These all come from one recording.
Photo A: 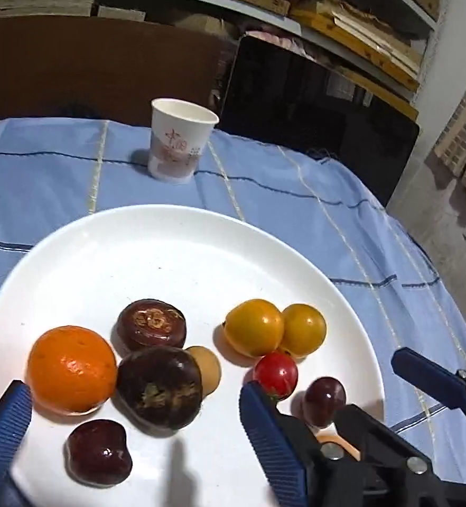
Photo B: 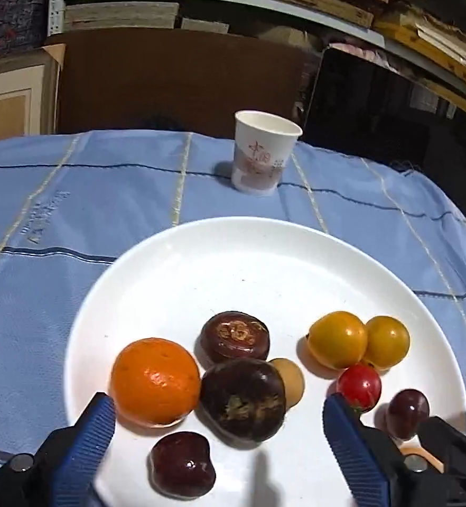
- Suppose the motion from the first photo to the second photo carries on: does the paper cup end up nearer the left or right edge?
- Right.
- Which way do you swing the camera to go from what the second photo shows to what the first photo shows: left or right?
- Right.
